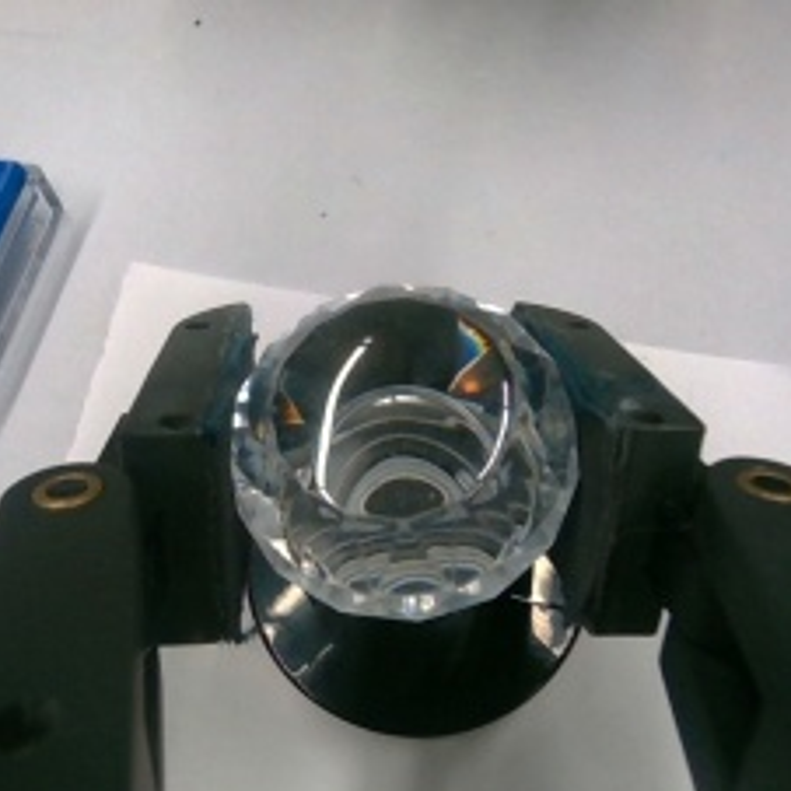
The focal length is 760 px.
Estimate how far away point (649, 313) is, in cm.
14.5
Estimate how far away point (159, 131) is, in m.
0.174
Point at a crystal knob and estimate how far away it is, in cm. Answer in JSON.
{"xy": [407, 474], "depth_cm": 9.1}
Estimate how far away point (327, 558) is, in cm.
8.5
